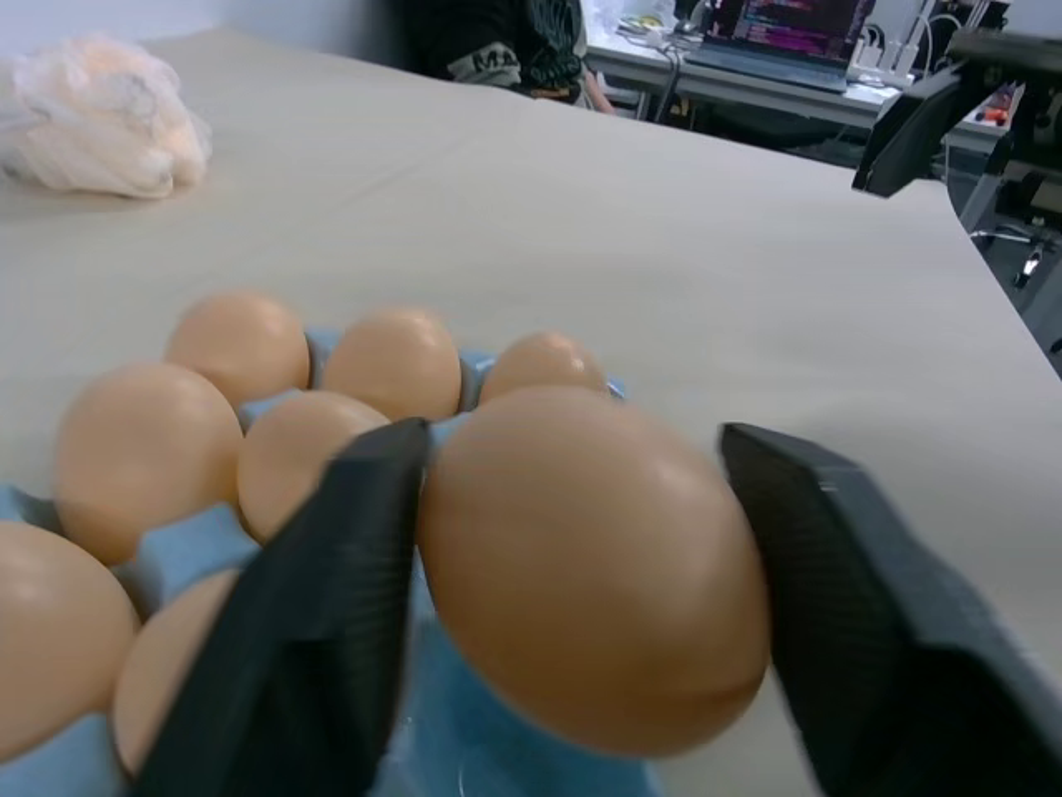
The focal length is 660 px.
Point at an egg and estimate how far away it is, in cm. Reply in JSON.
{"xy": [588, 548], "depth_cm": 7.5}
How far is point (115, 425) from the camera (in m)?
0.148
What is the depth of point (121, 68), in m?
0.331
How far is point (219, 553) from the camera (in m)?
0.135
